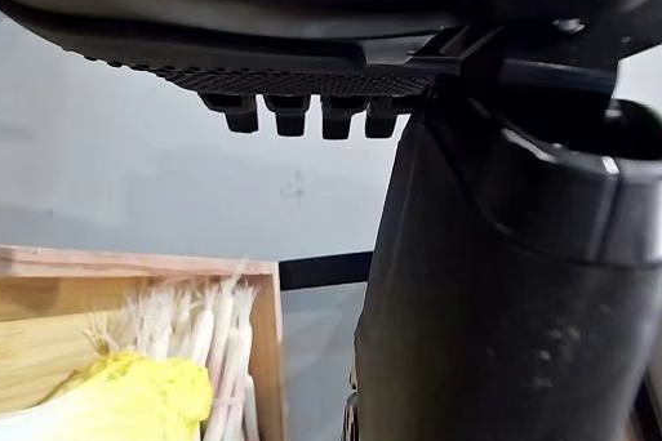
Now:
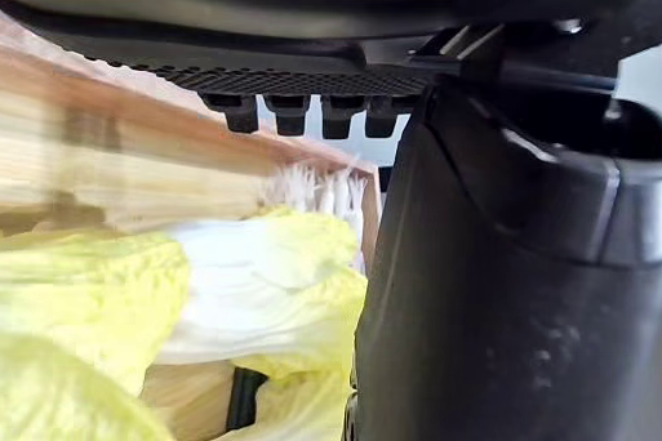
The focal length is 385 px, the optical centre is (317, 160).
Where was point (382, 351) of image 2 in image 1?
on the gripper
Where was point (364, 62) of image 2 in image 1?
on the gripper
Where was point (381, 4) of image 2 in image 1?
on the gripper
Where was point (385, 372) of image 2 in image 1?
on the gripper
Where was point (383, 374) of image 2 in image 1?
on the gripper
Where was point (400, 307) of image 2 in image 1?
on the gripper
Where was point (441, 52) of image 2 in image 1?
on the gripper
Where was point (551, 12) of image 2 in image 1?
on the gripper
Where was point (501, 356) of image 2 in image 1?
on the gripper
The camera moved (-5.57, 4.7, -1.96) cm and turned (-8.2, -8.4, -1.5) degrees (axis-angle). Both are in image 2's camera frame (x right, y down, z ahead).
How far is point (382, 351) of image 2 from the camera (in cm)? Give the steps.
Same point in image 1: it moves with the camera, so can't triangulate
Estimated depth: about 7.2 cm
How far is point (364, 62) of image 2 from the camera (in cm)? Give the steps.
Same point in image 1: it moves with the camera, so can't triangulate
Estimated depth: about 6.7 cm
